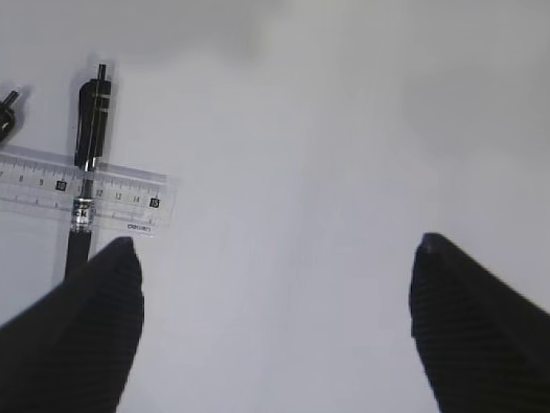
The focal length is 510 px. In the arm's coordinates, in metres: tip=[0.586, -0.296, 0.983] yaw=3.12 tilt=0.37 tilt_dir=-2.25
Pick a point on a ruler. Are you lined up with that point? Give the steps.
Ruler: at (17, 180)
Spot straight below the gripper: (193, 143)
Error right in the image ≈ -0.094 m
Error up in the image ≈ -0.016 m
Image right, in the arm's axes = (cos(yaw), sin(yaw)) = (cos(3.12), sin(3.12)) = (-1.000, 0.022)
Image up, in the arm's axes = (-sin(yaw), cos(yaw)) = (-0.022, -1.000)
Move = error right * image right + error up * image up = -0.094 * (-1.000, 0.022) + (-0.016) * (-0.022, -1.000) = (0.094, 0.014) m
New position = tip + move = (0.586, -0.296) + (0.094, 0.014) = (0.680, -0.282) m
Length of the move = sqrt(0.094^2 + 0.014^2) = 0.095 m
Lined up (within 0.02 m)? 0.095 >= 0.02, so no
